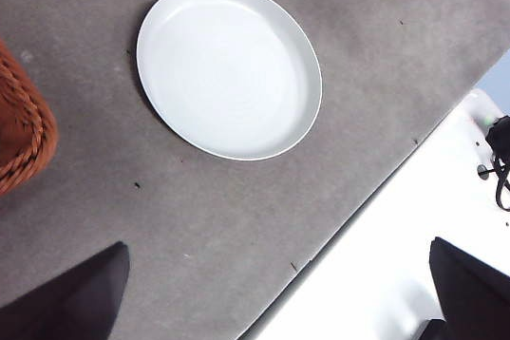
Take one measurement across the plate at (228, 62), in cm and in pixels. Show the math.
Actual span ~ 18.8 cm
Edges: (142, 26), (317, 114)
Apparent span = sqrt((317 - 142)**2 + (114 - 26)**2) = 196 px
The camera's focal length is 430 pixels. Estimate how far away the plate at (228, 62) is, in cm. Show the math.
Depth = focal length * actual span / apparent span = 430 * 18.8 / 196 = 41.2 cm
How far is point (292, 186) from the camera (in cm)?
42.6
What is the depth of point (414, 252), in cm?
46.4
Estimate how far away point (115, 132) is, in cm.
36.7
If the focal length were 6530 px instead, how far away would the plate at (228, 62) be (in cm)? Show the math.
Depth = focal length * actual span / apparent span = 6530 * 18.8 / 196 = 626.3 cm
